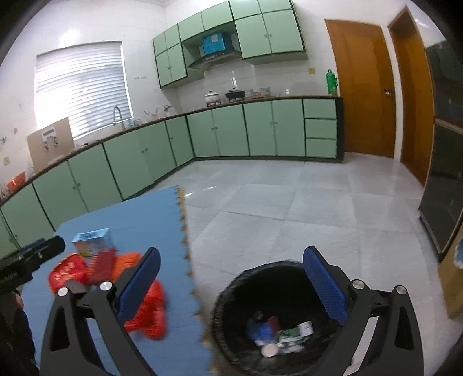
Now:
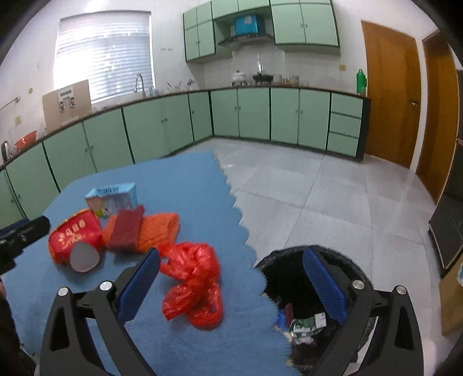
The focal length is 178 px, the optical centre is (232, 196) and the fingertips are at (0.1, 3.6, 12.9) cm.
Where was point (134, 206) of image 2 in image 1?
[109, 247]
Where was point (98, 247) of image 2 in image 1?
[84, 282]
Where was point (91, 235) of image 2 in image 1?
[79, 274]
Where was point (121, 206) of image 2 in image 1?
[101, 247]
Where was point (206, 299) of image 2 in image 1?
[152, 318]
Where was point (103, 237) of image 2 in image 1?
[88, 274]
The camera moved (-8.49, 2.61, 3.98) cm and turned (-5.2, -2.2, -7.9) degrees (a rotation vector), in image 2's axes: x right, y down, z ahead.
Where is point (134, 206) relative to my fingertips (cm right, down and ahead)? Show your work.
Same point in image 1: (109, 247)
Lens distortion: too large to triangulate
Depth ≈ 27.3 cm
Right of the camera ≈ -16.8 cm
Down from the camera ≈ 1.7 cm
From the fingertips = (right, down, depth) - fingertips = (-16.8, 1.7, 27.3) - (0.1, 3.6, 12.9) = (-16.9, -1.9, 14.4) cm
Is that point where the fingertips would close? no
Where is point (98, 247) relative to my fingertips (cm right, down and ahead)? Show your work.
Same point in image 1: (84, 282)
Lens distortion: too large to triangulate
Depth ≈ 18.4 cm
Right of the camera ≈ -18.2 cm
Down from the camera ≈ 6.9 cm
From the fingertips = (right, down, depth) - fingertips = (-18.2, 6.9, 18.4) - (0.1, 3.6, 12.9) = (-18.3, 3.3, 5.5) cm
Is that point where the fingertips would close? no
